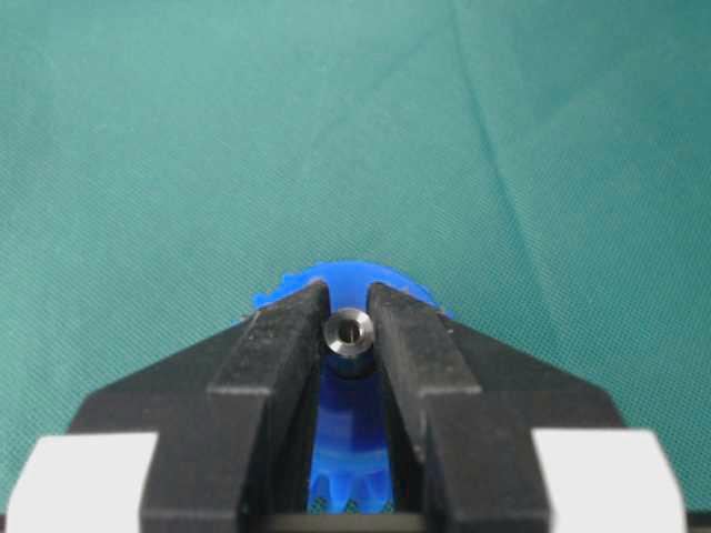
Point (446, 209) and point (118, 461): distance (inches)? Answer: 7.1 in.
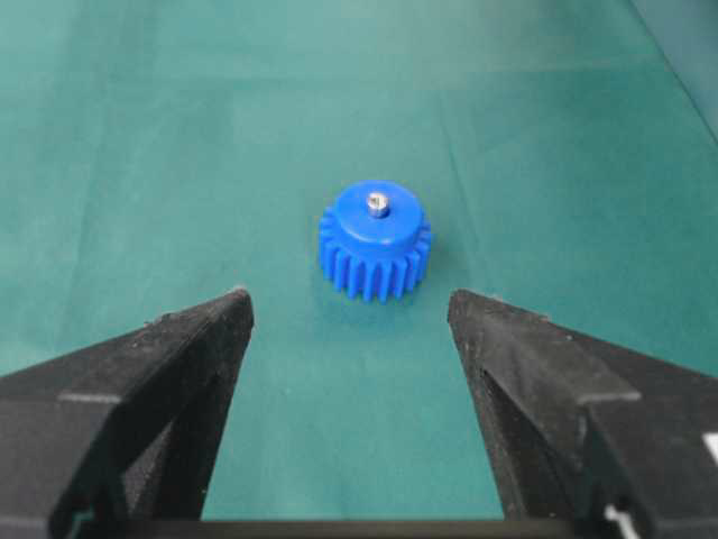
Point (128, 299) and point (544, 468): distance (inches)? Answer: 12.9 in.
